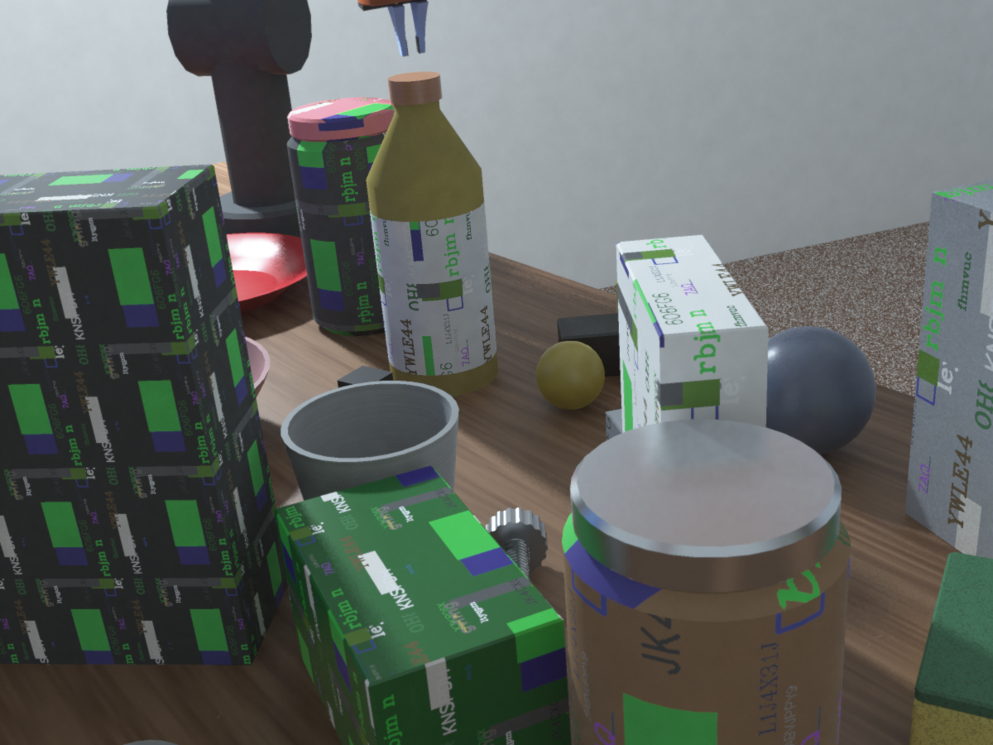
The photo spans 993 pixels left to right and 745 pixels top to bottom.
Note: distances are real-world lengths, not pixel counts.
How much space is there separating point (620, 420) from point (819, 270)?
299.3cm

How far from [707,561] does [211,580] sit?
0.759ft

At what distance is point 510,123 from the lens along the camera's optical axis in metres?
3.13

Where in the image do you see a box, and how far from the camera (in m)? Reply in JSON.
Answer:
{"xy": [420, 620], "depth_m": 0.370}

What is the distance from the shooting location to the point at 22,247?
15.71 inches

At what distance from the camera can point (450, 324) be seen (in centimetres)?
67.1

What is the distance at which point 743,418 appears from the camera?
14.72 inches

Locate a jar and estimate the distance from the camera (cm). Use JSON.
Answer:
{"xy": [706, 588], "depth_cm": 30.1}

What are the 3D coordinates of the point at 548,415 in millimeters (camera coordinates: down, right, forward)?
(25, 30, 656)

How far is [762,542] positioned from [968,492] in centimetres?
23.3

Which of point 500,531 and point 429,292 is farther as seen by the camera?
point 429,292

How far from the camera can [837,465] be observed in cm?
58.0

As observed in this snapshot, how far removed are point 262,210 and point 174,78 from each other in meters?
1.99

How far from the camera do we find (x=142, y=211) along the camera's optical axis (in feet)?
1.27

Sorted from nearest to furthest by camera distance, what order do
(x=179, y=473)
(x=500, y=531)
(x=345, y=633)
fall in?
1. (x=345, y=633)
2. (x=179, y=473)
3. (x=500, y=531)

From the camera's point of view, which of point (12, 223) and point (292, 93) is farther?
point (292, 93)

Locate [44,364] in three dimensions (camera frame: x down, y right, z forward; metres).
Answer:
(-0.003, -0.167, 0.418)

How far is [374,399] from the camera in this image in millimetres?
525

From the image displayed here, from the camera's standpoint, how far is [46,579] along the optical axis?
1.508 ft
